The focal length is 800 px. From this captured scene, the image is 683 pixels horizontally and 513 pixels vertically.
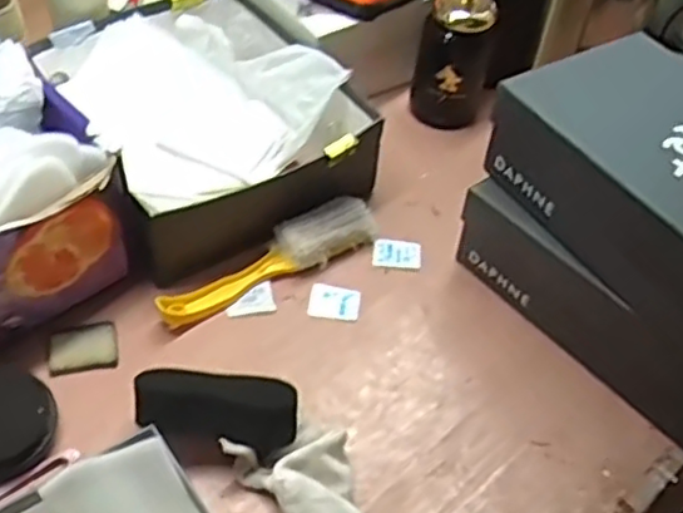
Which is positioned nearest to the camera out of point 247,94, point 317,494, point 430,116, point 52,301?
point 317,494

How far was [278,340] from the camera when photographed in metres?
0.718

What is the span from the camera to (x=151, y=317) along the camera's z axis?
709 millimetres

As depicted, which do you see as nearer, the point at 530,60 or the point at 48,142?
the point at 48,142

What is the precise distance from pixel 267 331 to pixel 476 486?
22.2cm

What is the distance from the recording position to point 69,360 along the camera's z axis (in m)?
0.681

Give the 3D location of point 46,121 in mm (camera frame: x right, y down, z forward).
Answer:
(-256, -118, 679)

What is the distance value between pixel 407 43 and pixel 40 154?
455mm

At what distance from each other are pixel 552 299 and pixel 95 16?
580mm

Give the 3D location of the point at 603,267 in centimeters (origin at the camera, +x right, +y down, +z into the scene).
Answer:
(20.4, 0.9, 65.0)

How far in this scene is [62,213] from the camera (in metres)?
0.618

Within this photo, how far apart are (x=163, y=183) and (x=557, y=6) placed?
0.464 metres

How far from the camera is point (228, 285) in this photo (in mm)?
747

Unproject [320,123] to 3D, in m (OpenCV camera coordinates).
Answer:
(-0.023, -0.135, 0.815)

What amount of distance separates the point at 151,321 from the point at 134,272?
49 mm

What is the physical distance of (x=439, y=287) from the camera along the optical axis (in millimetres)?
772

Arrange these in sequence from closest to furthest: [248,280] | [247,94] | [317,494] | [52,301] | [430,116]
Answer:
[317,494], [52,301], [248,280], [247,94], [430,116]

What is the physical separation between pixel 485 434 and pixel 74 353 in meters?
0.356

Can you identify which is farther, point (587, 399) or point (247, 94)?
point (247, 94)

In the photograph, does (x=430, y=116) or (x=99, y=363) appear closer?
(x=99, y=363)

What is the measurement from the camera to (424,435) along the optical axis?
65.4cm

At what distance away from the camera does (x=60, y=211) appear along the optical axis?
2.019ft

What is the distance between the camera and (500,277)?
2.458 ft
